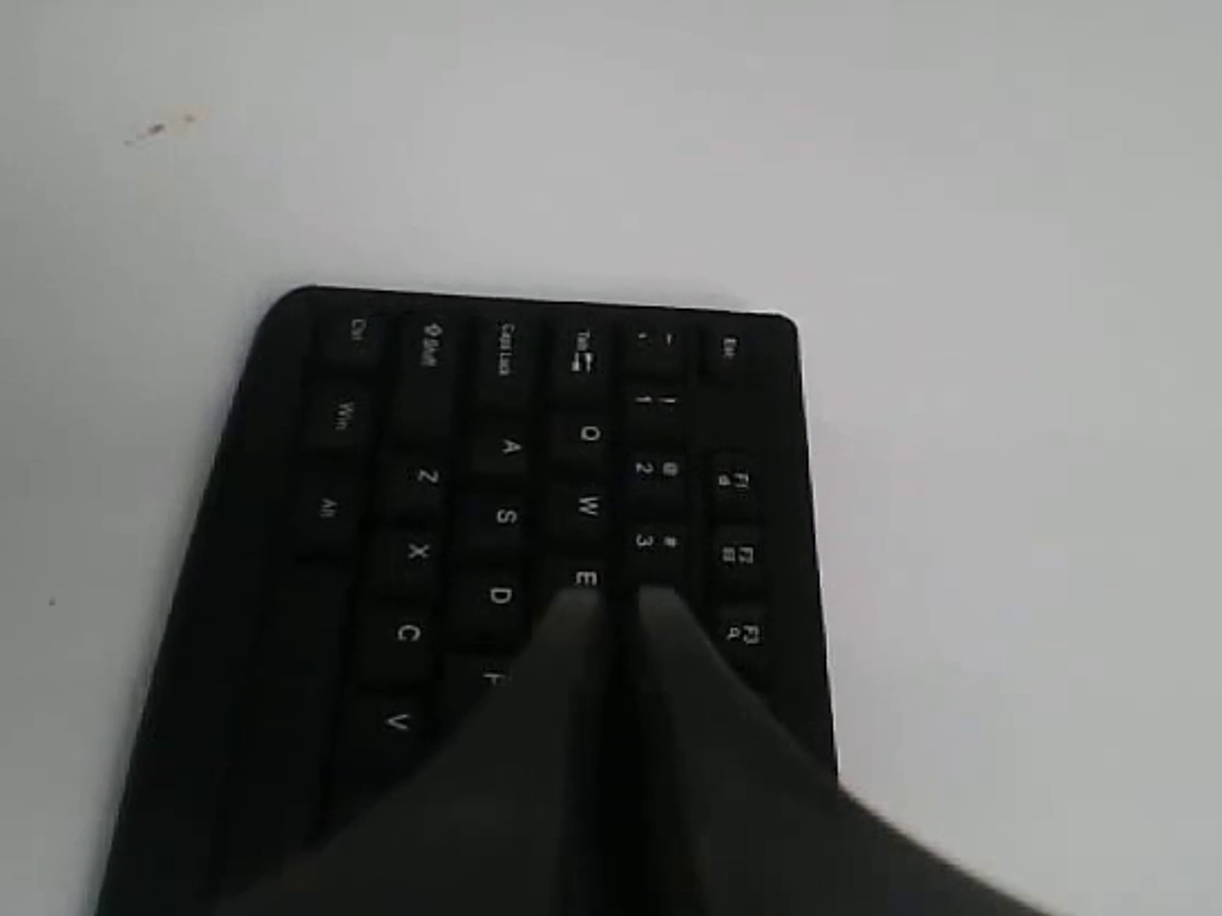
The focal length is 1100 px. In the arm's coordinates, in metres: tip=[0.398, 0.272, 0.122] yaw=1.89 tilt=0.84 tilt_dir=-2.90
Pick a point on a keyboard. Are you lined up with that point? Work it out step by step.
Keyboard: at (436, 461)
Going straight down, the gripper lands at: (538, 856)
Error right in the image ≈ -0.028 m
Error up in the image ≈ 0.084 m
Image right, in the arm's axes = (cos(yaw), sin(yaw)) = (cos(1.89), sin(1.89)) = (-0.314, 0.949)
Image up, in the arm's axes = (-sin(yaw), cos(yaw)) = (-0.949, -0.314)
Move = error right × image right + error up × image up = -0.028 × (-0.314, 0.949) + 0.084 × (-0.949, -0.314) = (-0.071, -0.053) m
Target = tip + move = (0.398, 0.272) + (-0.071, -0.053) = (0.327, 0.219) m
Length of the move = √((-0.071)² + (-0.053)²) = 0.089 m
Lined up (within 0.02 m)? 0.089 ≥ 0.02, so no
